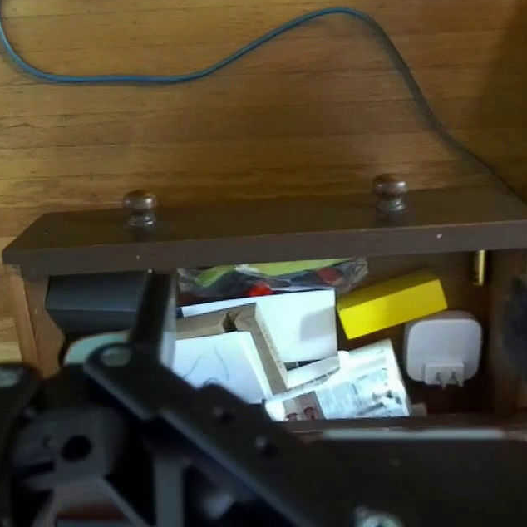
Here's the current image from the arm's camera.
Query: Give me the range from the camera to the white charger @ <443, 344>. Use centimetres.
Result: 49.3cm.
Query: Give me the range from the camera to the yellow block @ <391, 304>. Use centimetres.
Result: 47.7cm.
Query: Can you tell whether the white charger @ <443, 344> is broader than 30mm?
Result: Yes.
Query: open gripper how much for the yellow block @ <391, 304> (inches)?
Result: 1.5in.
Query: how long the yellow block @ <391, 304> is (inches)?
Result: 3.2in.
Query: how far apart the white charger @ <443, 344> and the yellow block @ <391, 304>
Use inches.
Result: 2.4in.
